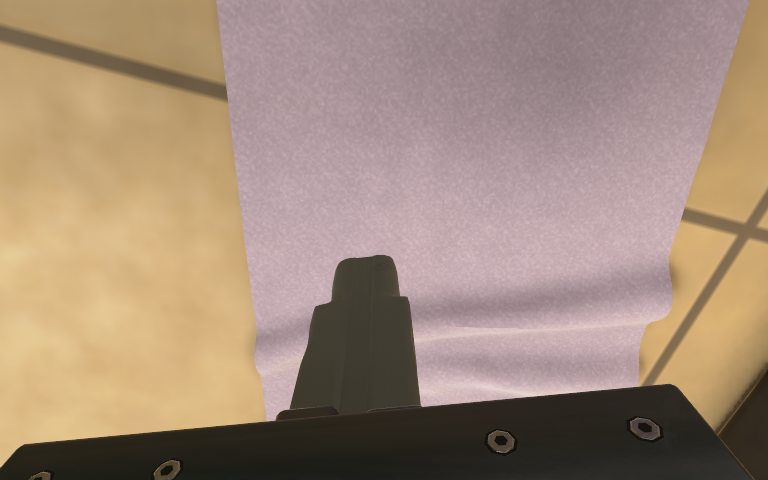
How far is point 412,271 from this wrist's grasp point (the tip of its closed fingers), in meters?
0.142

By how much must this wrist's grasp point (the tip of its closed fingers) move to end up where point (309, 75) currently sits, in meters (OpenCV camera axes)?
(-0.035, -0.104, 0.086)

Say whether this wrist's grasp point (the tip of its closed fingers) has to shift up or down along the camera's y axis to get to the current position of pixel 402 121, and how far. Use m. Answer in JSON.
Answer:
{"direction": "up", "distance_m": 0.082}

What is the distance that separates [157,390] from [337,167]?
0.219 meters

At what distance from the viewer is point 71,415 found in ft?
1.136

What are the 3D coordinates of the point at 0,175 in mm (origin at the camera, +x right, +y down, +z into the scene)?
(-224, -38, 268)

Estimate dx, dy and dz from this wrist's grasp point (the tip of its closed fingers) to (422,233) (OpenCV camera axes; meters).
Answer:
(0.030, -0.019, 0.128)

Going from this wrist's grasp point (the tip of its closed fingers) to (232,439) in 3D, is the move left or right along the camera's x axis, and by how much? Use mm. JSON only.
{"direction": "left", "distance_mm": 19}

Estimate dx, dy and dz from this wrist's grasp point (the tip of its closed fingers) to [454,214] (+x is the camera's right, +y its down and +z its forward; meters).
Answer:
(0.050, -0.031, 0.124)

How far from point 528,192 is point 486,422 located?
23.2 cm

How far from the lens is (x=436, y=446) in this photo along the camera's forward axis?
0.068 meters

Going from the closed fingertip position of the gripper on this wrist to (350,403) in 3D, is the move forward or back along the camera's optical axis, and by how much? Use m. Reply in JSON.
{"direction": "back", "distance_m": 0.068}

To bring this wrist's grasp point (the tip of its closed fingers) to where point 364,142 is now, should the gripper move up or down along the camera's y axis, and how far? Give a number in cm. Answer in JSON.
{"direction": "up", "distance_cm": 7.1}

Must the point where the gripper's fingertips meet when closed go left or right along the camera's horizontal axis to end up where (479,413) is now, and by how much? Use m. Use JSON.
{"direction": "right", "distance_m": 0.021}

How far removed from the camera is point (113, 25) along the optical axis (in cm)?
23.8

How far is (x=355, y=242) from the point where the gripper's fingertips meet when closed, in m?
0.131

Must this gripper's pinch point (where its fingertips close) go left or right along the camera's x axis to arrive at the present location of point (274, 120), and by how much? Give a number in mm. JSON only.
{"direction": "left", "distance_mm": 57}

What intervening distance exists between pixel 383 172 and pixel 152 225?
0.147 metres

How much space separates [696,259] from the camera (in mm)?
309

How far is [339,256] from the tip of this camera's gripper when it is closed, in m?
0.135
